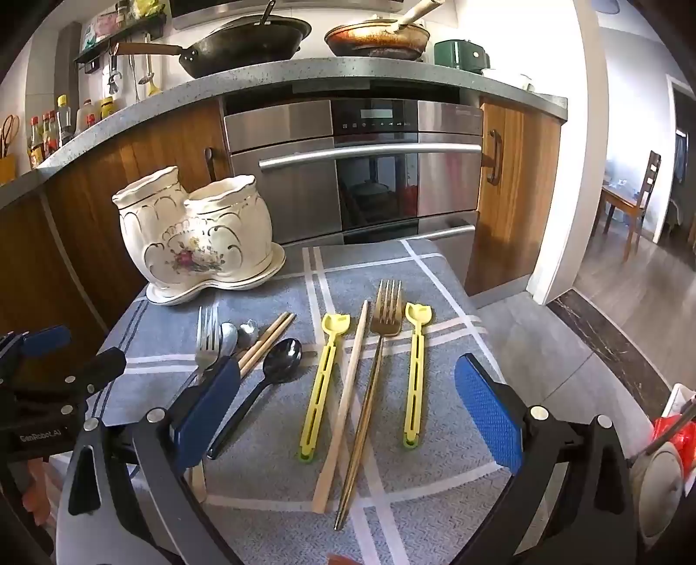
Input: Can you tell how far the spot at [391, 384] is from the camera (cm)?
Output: Around 18.9 cm.
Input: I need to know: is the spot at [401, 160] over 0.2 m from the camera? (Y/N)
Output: Y.
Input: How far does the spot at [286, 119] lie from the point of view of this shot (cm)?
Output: Around 42.1 cm.
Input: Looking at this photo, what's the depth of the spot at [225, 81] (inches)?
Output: Around 12.7 in.
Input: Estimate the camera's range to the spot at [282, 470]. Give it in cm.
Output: Around 13.9 cm.
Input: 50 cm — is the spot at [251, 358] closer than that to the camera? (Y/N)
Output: Y.
